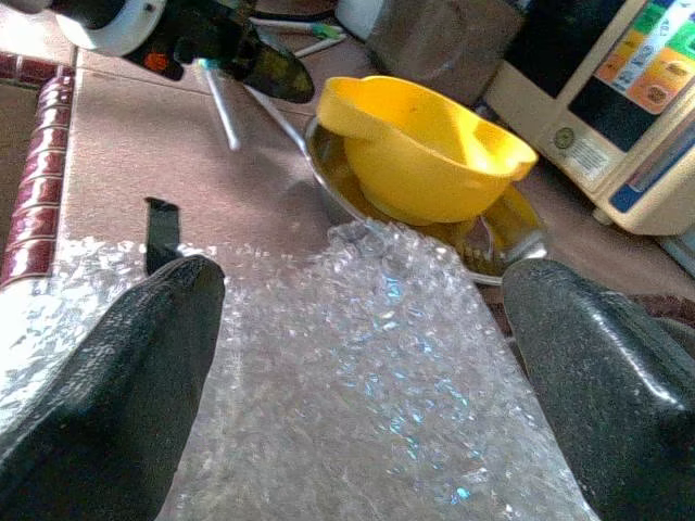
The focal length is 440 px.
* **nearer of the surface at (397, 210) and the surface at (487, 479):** surface at (487, 479)
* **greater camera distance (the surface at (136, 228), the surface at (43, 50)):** surface at (43, 50)
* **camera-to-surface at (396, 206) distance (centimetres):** 25
